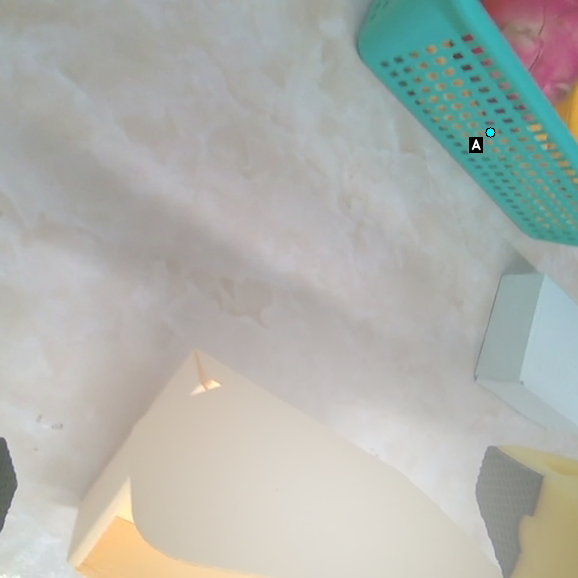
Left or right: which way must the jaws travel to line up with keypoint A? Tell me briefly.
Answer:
right
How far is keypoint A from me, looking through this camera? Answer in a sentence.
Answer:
I'd say 0.34 m.
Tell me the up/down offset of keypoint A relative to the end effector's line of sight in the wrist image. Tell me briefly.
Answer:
Estimate: 0.03 m up.
